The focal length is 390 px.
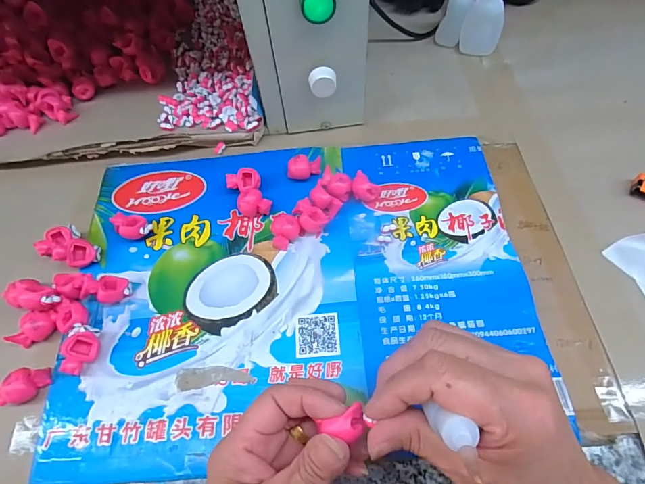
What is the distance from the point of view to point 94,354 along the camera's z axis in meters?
0.31

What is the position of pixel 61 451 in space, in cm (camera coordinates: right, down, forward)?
(-19.0, 15.3, 28.5)

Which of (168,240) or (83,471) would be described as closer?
(83,471)

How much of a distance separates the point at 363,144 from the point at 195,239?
20.3 centimetres

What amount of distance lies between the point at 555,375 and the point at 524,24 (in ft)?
1.47

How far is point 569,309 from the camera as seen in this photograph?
1.043 feet

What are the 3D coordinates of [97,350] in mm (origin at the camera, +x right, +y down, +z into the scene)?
(-181, 87, 313)

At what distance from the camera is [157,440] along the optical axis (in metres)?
0.28

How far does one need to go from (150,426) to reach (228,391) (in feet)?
0.20

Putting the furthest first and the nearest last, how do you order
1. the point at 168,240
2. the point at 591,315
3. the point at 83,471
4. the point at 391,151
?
the point at 391,151 → the point at 168,240 → the point at 591,315 → the point at 83,471

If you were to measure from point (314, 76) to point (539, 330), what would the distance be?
29.0 cm

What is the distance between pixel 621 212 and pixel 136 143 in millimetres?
483

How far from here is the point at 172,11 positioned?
1.695ft

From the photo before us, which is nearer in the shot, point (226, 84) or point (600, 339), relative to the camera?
point (600, 339)

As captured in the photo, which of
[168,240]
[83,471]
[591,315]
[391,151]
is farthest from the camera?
[391,151]

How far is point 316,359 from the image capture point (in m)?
0.31

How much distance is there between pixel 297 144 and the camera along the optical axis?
0.42m

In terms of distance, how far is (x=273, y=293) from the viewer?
340 mm

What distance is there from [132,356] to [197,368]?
2.24 inches

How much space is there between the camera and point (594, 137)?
0.41m

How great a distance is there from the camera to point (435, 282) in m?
0.34

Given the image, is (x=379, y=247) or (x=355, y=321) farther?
(x=379, y=247)

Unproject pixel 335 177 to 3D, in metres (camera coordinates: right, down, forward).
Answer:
(0.013, -0.062, 0.373)
